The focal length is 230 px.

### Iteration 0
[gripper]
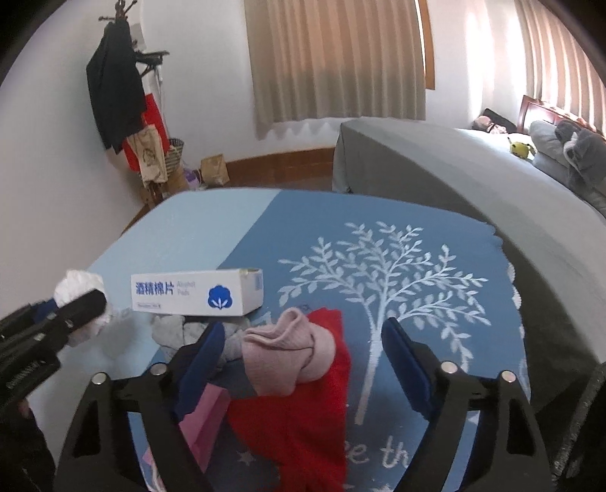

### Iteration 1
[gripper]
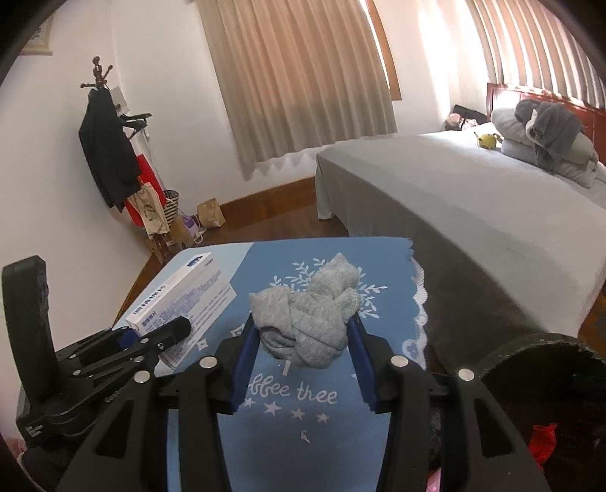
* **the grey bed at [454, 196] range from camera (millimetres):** 585
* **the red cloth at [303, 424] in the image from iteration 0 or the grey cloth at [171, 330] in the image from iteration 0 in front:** red cloth
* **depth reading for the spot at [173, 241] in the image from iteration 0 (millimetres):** 291
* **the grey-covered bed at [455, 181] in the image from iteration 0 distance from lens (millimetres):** 528
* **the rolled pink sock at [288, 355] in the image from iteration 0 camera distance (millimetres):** 110
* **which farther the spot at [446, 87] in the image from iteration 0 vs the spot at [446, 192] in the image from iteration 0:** spot at [446, 87] in the image from iteration 0
